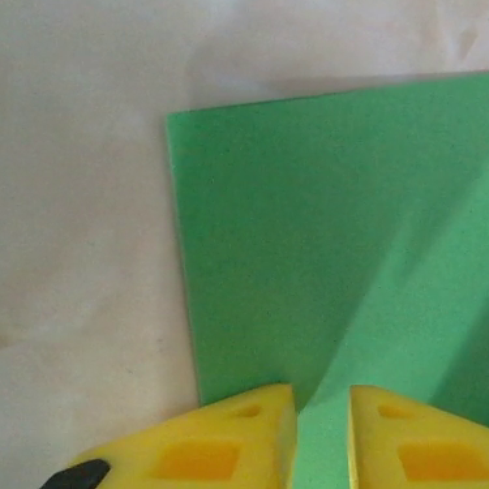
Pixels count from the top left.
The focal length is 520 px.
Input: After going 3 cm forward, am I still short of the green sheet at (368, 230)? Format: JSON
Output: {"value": false}
